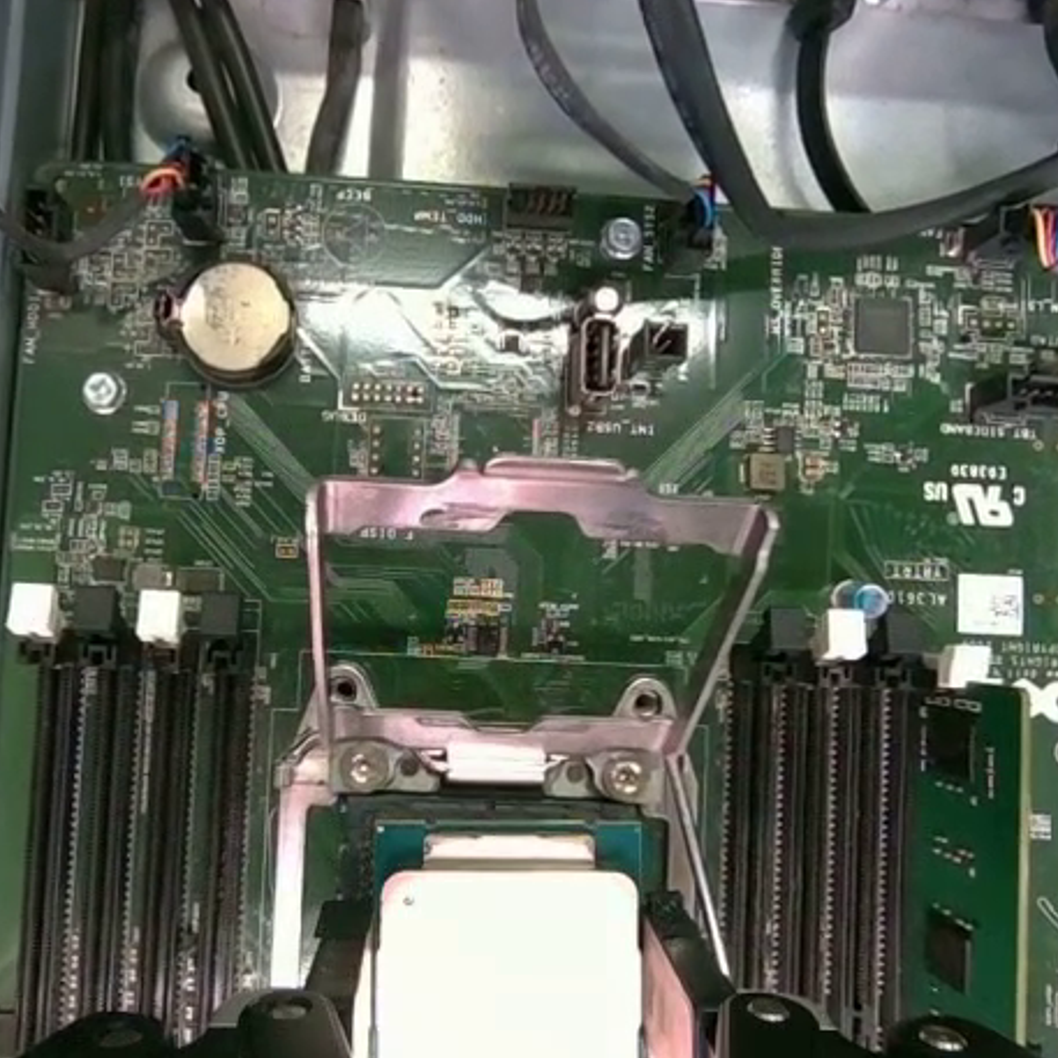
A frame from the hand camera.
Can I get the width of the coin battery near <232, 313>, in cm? Best guess: 2.3 cm.
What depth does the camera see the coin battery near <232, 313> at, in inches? Close to 6.5 in.
